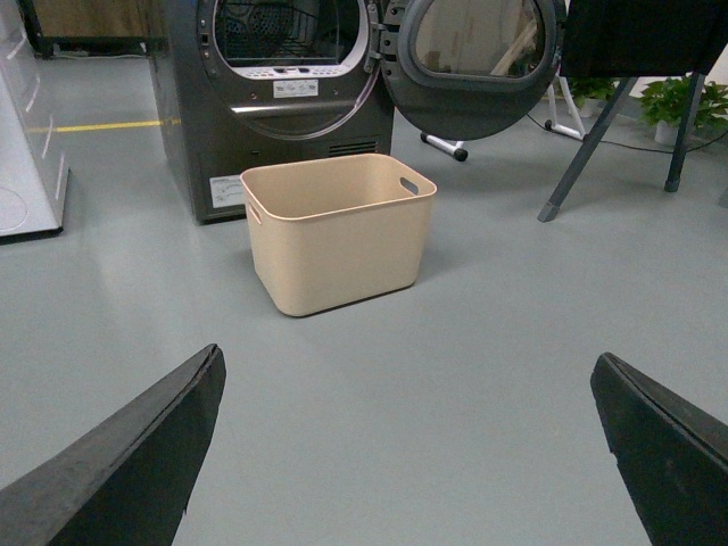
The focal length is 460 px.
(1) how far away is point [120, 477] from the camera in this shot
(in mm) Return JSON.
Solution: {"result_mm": 65}
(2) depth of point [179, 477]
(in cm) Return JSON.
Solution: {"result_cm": 8.2}
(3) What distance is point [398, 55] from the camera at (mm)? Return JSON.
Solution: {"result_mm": 1152}
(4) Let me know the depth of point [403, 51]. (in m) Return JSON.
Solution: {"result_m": 1.147}
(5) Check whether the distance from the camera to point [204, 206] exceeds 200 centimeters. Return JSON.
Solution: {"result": false}
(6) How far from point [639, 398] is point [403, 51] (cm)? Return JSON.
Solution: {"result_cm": 122.2}
